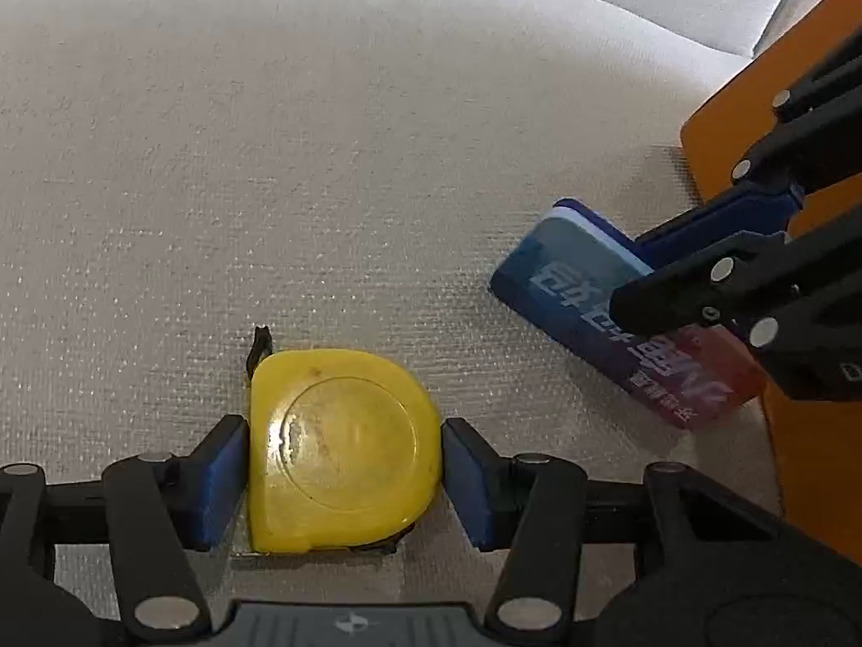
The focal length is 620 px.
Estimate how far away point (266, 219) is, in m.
0.226
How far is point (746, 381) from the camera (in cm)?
18.7
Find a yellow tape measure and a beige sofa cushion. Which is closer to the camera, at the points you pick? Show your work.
Yellow tape measure: pixel (344, 450), depth ≈ 13.3 cm
Beige sofa cushion: pixel (183, 148), depth ≈ 23.0 cm
Compare the depths: 13.3 < 23.0
Answer: yellow tape measure
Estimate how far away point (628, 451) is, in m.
0.218
